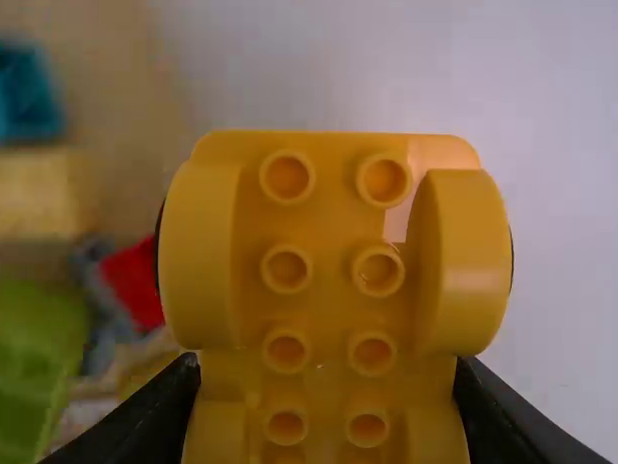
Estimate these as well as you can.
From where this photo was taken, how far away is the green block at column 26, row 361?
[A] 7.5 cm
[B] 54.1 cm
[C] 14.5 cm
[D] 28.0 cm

[C]

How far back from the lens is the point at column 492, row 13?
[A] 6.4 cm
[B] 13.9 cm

[B]

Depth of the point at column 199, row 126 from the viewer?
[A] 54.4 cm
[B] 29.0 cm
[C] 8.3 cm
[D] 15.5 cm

[D]

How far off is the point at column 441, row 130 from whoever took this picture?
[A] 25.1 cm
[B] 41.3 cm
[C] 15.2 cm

[C]

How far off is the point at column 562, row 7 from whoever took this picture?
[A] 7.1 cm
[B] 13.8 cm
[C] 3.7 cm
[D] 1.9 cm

[B]

